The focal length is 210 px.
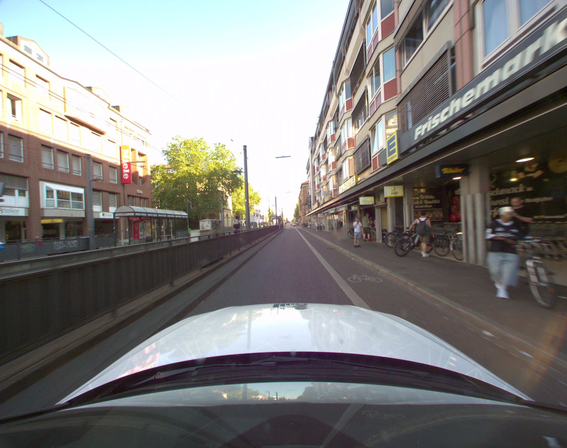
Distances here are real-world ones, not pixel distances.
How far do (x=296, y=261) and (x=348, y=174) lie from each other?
11259 mm

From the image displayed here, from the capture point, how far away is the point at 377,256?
842 centimetres

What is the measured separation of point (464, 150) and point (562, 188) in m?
3.92

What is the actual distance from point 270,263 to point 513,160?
343 inches

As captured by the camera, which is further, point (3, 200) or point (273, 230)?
point (273, 230)

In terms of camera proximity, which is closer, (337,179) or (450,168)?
(450,168)

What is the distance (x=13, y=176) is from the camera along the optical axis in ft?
56.9

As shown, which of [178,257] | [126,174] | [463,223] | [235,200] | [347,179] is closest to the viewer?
[178,257]

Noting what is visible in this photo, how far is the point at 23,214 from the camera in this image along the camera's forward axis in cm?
1778

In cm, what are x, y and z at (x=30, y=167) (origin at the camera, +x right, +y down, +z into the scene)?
(-2226, -470, 1835)

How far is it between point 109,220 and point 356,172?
1361 inches

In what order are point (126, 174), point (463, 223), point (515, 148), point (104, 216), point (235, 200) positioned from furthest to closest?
point (235, 200)
point (126, 174)
point (104, 216)
point (463, 223)
point (515, 148)

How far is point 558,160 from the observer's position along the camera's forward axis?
646 centimetres

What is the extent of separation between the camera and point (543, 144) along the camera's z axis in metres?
5.19

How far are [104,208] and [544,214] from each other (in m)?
36.0

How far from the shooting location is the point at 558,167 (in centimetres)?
645

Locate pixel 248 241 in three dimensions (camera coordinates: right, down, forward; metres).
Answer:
(-2.24, 1.07, 12.32)

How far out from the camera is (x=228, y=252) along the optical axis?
8273 millimetres

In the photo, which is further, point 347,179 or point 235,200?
point 235,200

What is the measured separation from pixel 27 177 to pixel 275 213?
31.6 meters

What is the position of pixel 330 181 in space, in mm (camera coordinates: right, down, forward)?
(4964, -4781, 24572)

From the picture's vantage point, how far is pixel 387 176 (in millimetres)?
9214

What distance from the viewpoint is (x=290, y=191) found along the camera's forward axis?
51.5m
